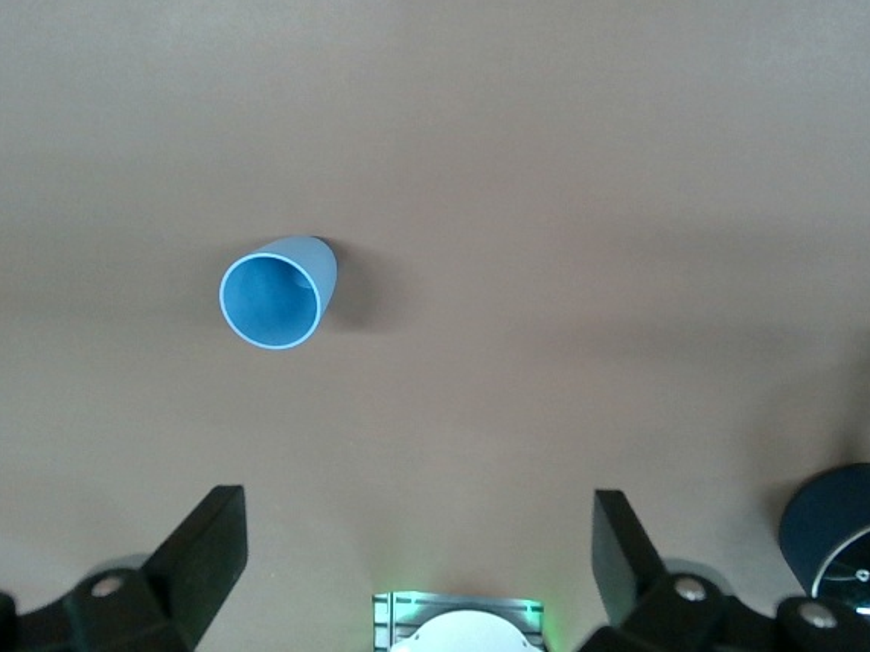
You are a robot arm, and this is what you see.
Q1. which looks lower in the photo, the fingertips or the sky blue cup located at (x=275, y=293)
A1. the fingertips

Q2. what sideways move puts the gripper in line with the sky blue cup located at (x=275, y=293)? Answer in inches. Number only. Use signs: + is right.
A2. -6.0

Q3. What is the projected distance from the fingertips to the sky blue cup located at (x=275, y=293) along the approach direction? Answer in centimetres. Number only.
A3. 35.8

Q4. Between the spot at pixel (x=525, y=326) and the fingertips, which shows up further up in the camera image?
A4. the spot at pixel (x=525, y=326)

